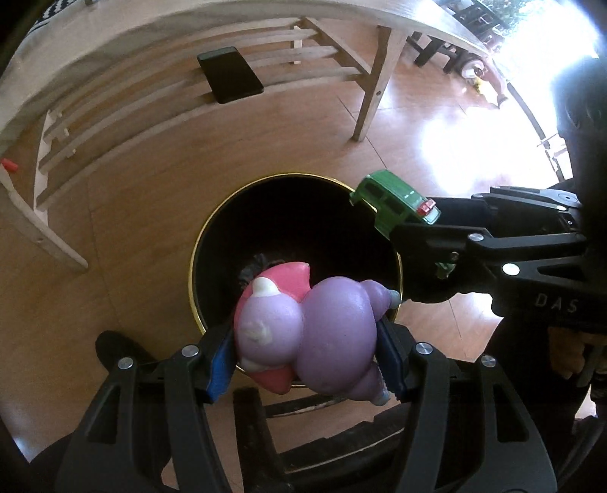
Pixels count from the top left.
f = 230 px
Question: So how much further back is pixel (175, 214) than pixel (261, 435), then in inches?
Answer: It's 7.0 inches farther away.

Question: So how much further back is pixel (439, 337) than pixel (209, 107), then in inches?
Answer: It's 9.9 inches farther away.

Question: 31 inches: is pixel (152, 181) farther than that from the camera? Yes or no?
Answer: No.

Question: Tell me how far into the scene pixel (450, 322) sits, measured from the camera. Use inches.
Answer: Maybe 22.3 inches.

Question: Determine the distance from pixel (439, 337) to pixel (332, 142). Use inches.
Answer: Approximately 24.7 inches.

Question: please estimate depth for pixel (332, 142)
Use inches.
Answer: About 23.3 inches from the camera.

